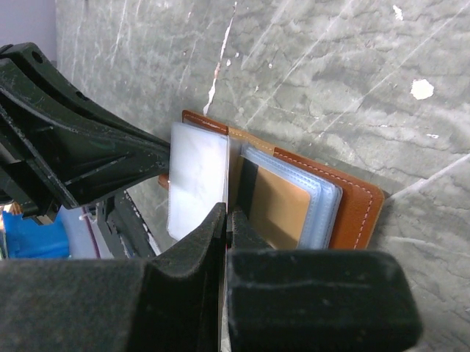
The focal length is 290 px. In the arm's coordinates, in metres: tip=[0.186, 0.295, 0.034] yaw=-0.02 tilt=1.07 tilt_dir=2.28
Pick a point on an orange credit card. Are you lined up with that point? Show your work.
Orange credit card: at (278, 207)
Going straight down, the gripper lands at: (247, 203)
Offset right in the picture ≈ 0.024 m
Offset up in the picture ≈ 0.003 m
Picture right, in the arm's axes = (cos(yaw), sin(yaw)) = (cos(-0.02), sin(-0.02)) = (1.000, -0.020)
Picture up, in the arm's axes = (-sin(yaw), cos(yaw)) = (0.020, 1.000)
Move = offset right * picture right + offset up * picture up = 0.024 * (1.000, -0.020) + 0.003 * (0.020, 1.000) = (0.024, 0.003) m
New position = tip + move = (0.186, 0.295) + (0.024, 0.003) = (0.210, 0.298) m
Distance to move = sqrt(0.024^2 + 0.003^2) = 0.024 m
Lined up (within 0.02 m)? 0.024 >= 0.02, so no
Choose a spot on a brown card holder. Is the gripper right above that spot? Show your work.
Brown card holder: at (356, 206)
Going straight down, the gripper lands at: (247, 203)
Offset right in the picture ≈ 0.060 m
Offset up in the picture ≈ 0.011 m
Picture right, in the arm's axes = (cos(yaw), sin(yaw)) = (cos(-0.02), sin(-0.02)) = (1.000, -0.020)
Picture up, in the arm's axes = (-sin(yaw), cos(yaw)) = (0.020, 1.000)
Move = offset right * picture right + offset up * picture up = 0.060 * (1.000, -0.020) + 0.011 * (0.020, 1.000) = (0.060, 0.010) m
New position = tip + move = (0.186, 0.295) + (0.060, 0.010) = (0.246, 0.305) m
Distance to move = sqrt(0.060^2 + 0.010^2) = 0.061 m
Lined up (within 0.02 m)? 0.061 >= 0.02, so no
